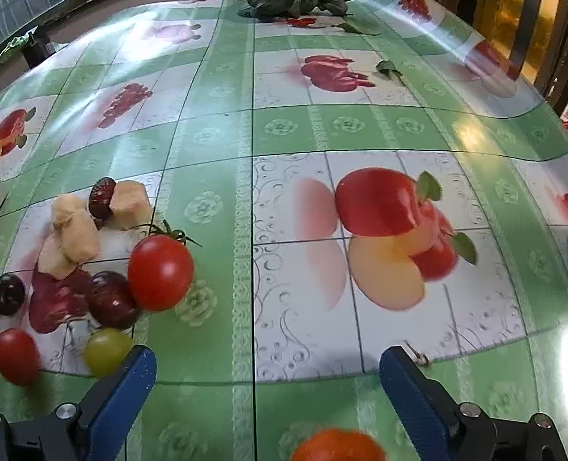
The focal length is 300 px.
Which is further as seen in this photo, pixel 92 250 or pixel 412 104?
pixel 412 104

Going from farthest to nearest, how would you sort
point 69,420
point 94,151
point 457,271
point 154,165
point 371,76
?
point 371,76, point 94,151, point 154,165, point 457,271, point 69,420

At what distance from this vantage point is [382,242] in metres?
0.149

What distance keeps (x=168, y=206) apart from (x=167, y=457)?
138 mm

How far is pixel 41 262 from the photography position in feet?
0.450

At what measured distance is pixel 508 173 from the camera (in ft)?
0.585

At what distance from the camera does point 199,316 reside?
130 millimetres

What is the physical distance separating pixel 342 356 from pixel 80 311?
0.458 ft

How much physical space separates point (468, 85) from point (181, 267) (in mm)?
334

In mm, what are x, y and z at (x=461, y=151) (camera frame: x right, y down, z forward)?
(134, -63, 191)

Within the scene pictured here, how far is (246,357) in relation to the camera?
0.119 meters

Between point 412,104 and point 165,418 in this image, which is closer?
point 165,418

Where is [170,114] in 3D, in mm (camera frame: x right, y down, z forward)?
(-96, -104, 232)

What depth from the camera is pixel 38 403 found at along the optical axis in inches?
3.94

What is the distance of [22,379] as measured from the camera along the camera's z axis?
95 mm

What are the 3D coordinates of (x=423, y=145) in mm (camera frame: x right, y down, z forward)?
(101, -64, 193)

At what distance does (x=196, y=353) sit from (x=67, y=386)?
78mm

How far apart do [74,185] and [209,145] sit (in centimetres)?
11.6

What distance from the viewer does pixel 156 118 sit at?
23.1cm

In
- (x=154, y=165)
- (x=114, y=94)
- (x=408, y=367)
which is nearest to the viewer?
(x=408, y=367)

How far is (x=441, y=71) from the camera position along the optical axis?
27.4 centimetres

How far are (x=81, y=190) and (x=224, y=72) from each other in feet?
0.596

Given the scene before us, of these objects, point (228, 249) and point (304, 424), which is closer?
point (304, 424)
